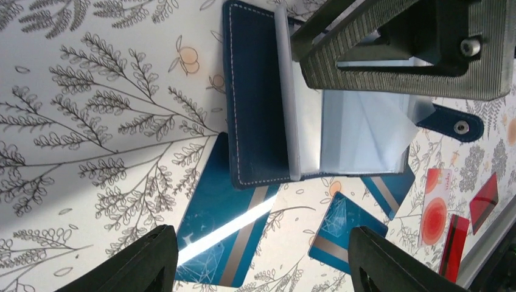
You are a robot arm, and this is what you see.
1. If the camera's view of one object were obstructed by the other after lining them up, which would be doing the obstructing, the red credit card at x=459, y=223 or the shiny snap at x=461, y=128?
the shiny snap
2. After spinning the image half a turn, is the shiny snap at x=461, y=128 on the right-hand side?
no
3. A card covers exactly one half of the image, right or left. Which half must it be if the red credit card at x=459, y=223 is showing?
left
